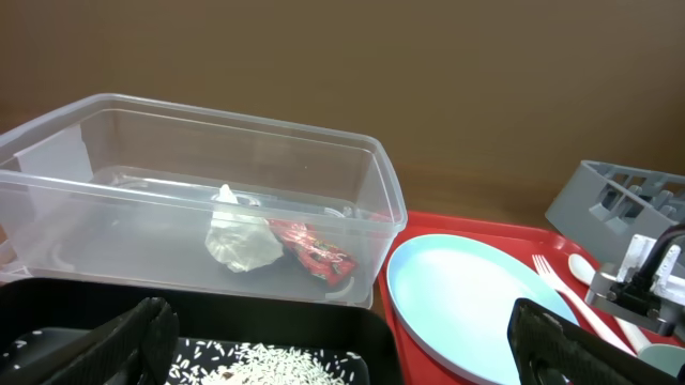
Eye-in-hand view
Question: how far from the white tissue are the gripper tips right now
(in cm) Just the number.
Answer: 18.8

Question: how much further does the gripper need to advance to be level with the black rectangular tray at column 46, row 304
(in cm) Just the number.
Answer: 11.0

Question: Along the direction of approach, how far does the plate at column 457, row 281 lie ahead of the tips (cm)? Just the number.
Answer: 22.3

Question: Along the direction of approach, how far does the white fork lie ahead of the tips (cm)? Just the number.
Answer: 26.1

Question: The white fork sideways from the fingers: how far (cm)? Just the number. Positive means right.
Answer: 24.4

Question: Tool tip moves 8cm along its heading. Still short of the red printed wrapper afterwards? Yes or no?
Answer: yes

